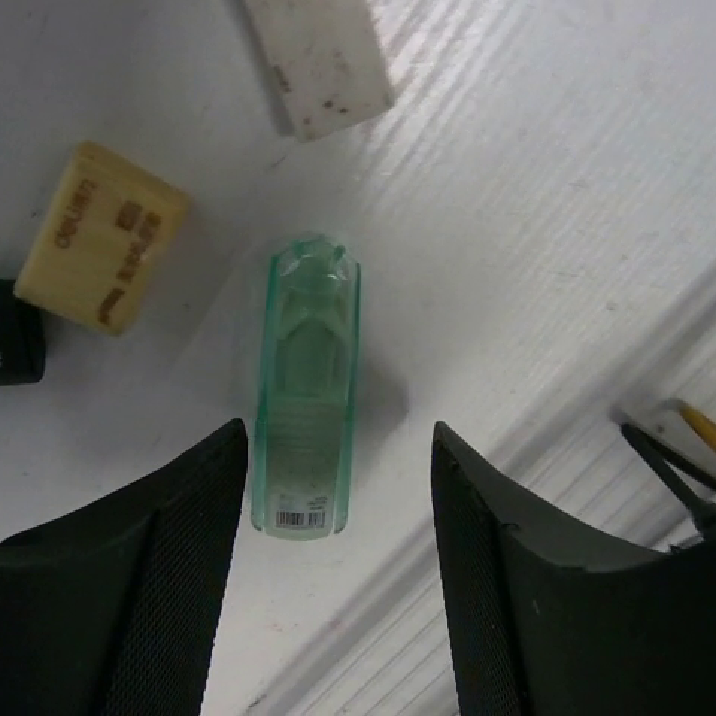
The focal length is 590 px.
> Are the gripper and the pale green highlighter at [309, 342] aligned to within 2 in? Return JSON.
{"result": true}
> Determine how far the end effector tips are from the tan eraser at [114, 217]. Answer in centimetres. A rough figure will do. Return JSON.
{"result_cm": 7}
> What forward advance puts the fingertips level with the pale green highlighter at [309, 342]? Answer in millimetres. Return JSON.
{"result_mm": 9}
